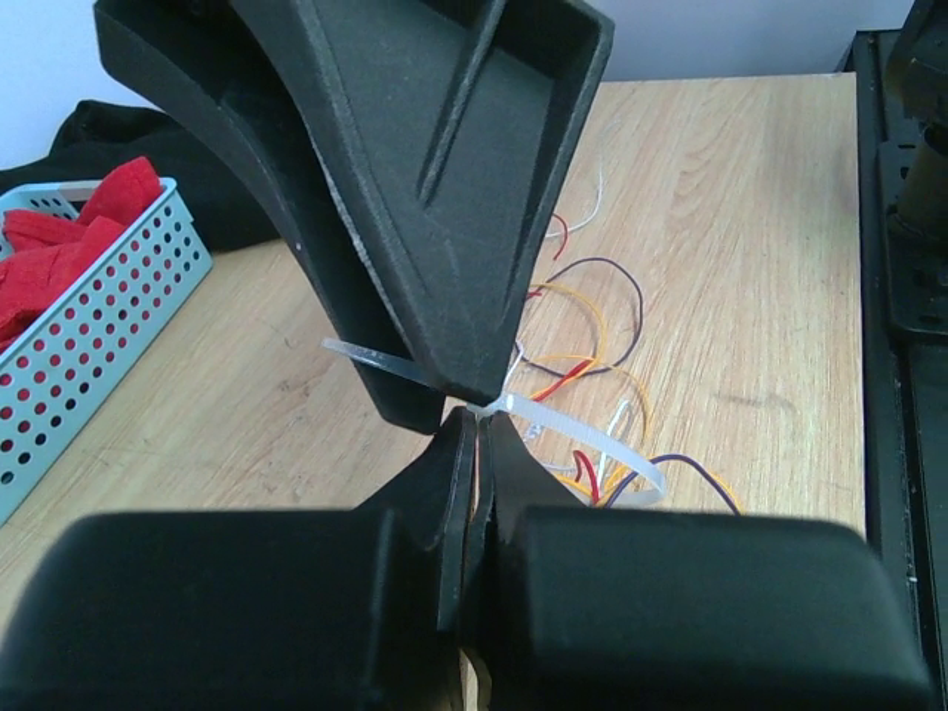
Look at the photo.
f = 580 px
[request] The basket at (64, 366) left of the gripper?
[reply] yes
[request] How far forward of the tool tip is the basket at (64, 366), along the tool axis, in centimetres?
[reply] Roughly 17.1 centimetres.
